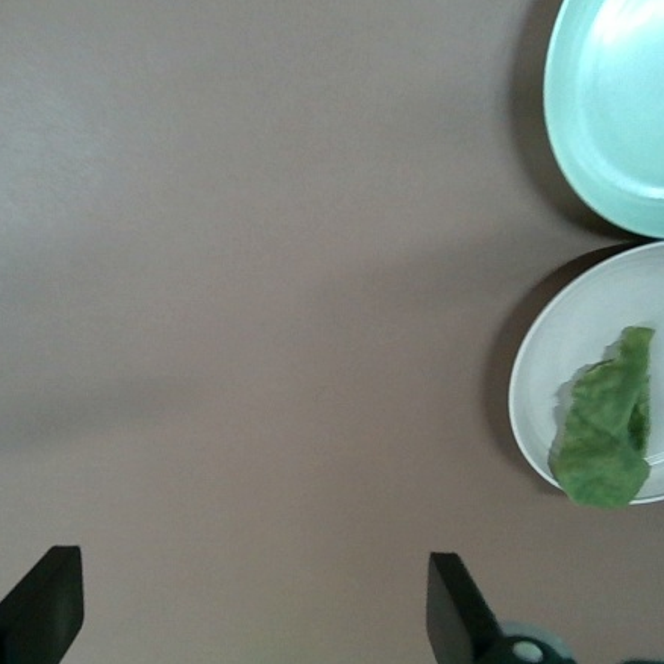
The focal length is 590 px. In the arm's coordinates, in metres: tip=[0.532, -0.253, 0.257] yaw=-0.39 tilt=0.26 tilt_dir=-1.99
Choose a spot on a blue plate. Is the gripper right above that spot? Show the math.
Blue plate: pixel (657, 72)
Spot straight below the gripper: (279, 320)
Offset right in the picture ~ 0.227 m
Offset up in the picture ~ 0.153 m
Picture right, in the arm's axes = (cos(yaw), sin(yaw)) = (cos(-0.39), sin(-0.39)) = (0.925, -0.380)
Picture up, in the arm's axes = (-sin(yaw), cos(yaw)) = (0.380, 0.925)
Move = offset right * picture right + offset up * picture up = 0.227 * (0.925, -0.380) + 0.153 * (0.380, 0.925) = (0.268, 0.055) m
Target = tip + move = (0.532, -0.253) + (0.268, 0.055) = (0.800, -0.198) m
Distance to move = sqrt(0.268**2 + 0.055**2) = 0.274 m
Lined up (within 0.02 m)? 0.274 >= 0.02, so no
